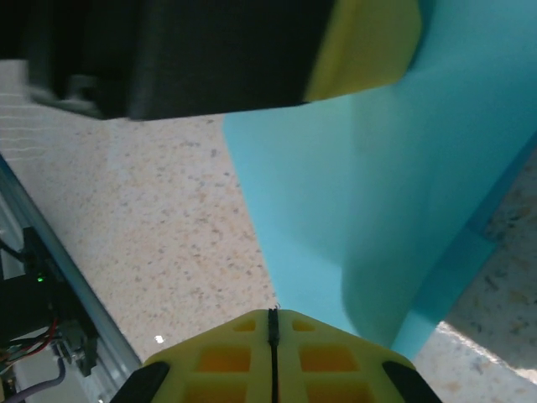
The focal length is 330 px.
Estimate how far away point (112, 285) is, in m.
0.265
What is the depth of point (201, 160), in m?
0.159
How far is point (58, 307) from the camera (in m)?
0.346
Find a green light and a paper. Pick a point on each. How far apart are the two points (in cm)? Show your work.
Green light: at (39, 279), depth ≈ 35.5 cm
Paper: at (336, 210), depth ≈ 11.4 cm
Gap across the image ≈ 28.5 cm
Depth gap = 35.5 − 11.4 = 24.1 cm
Straight-line distance = √(gap across the image² + depth gap²) = √(28.5² + 24.1²) = 37.3 cm
